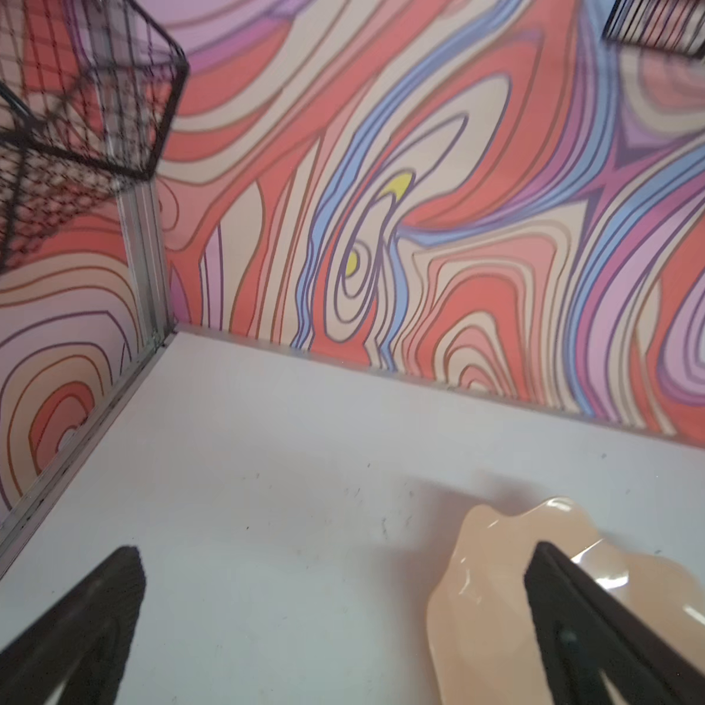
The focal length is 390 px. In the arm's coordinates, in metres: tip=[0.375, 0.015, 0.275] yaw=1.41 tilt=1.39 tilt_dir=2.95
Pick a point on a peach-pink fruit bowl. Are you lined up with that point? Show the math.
Peach-pink fruit bowl: pixel (487, 610)
Going straight down, the gripper lands: below the image
Offset right in the image ≈ 0.177 m
Offset up in the image ≈ 0.094 m
Image right, in the arm's axes = (cos(yaw), sin(yaw)) = (cos(1.41), sin(1.41)) = (0.160, 0.987)
Image up, in the arm's axes = (-sin(yaw), cos(yaw)) = (-0.987, 0.160)
Move = offset right · image right + offset up · image up = 0.177 · (0.160, 0.987) + 0.094 · (-0.987, 0.160) = (-0.064, 0.190) m
Target = tip + move = (0.375, 0.015) + (-0.064, 0.190) = (0.311, 0.205) m
Length of the move = √((-0.064)² + 0.190²) = 0.200 m
Lined up (within 0.02 m)? 0.200 ≥ 0.02, so no
